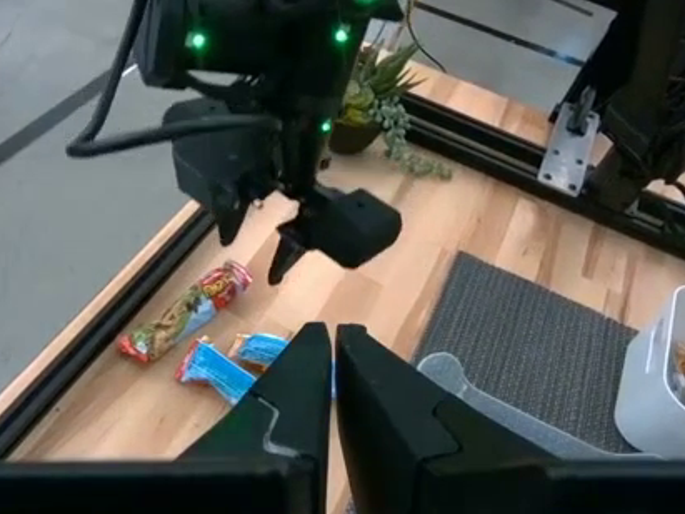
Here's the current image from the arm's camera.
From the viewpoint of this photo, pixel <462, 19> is 105.7 inches away.
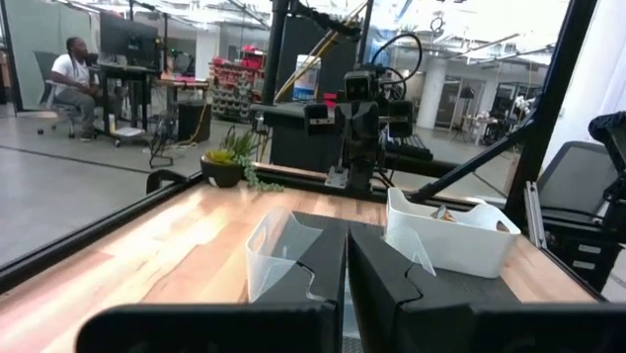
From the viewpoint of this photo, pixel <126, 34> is 133.0 inches away.
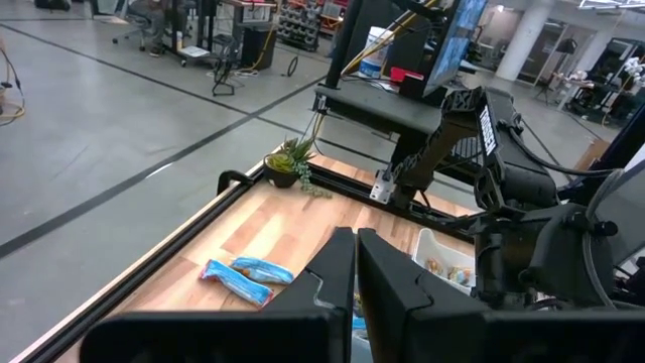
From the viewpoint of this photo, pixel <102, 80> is 100.8 inches away.
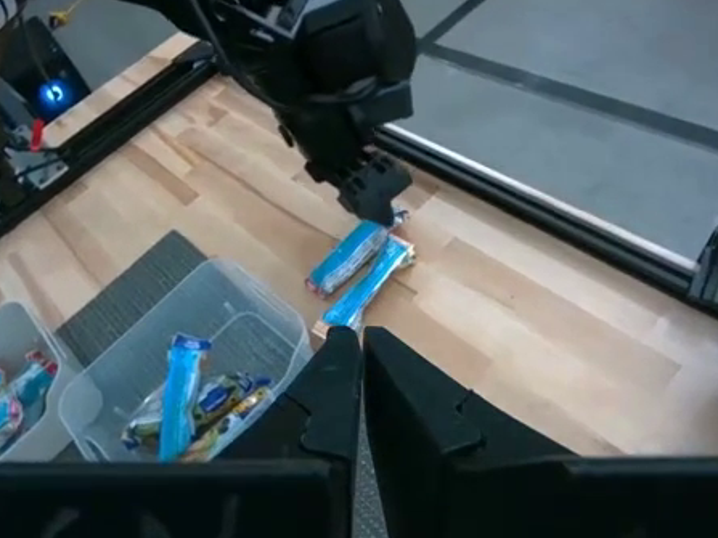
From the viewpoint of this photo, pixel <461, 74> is 80.6 inches away.
